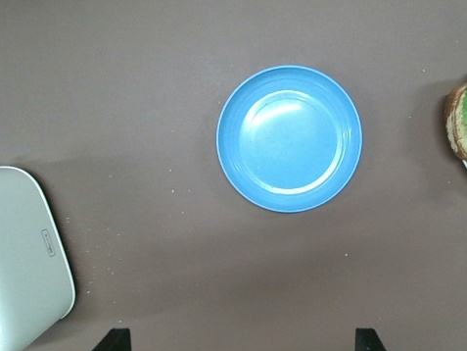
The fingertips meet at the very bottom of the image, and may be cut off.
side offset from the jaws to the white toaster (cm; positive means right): -27.7
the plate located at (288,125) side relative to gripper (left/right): right
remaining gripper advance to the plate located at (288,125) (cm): 37.5
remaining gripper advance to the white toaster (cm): 25.6
